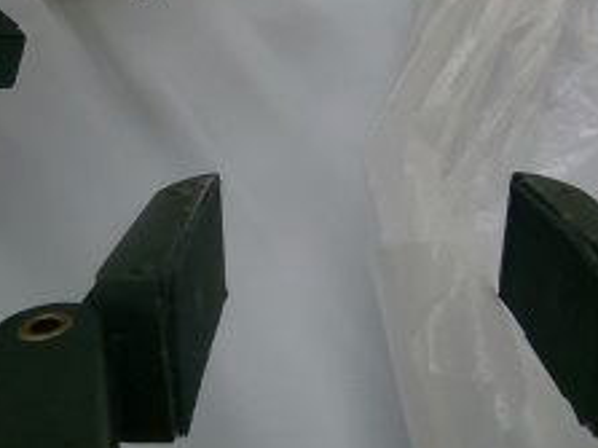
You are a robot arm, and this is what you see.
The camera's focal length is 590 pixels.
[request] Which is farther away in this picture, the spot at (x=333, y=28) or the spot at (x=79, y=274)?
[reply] The farther one is the spot at (x=333, y=28).
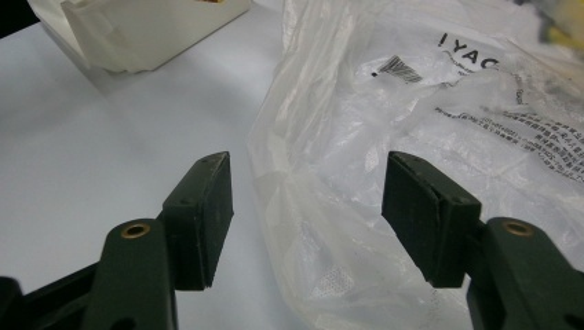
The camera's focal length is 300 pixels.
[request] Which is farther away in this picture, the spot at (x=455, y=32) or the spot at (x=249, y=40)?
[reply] The farther one is the spot at (x=249, y=40).
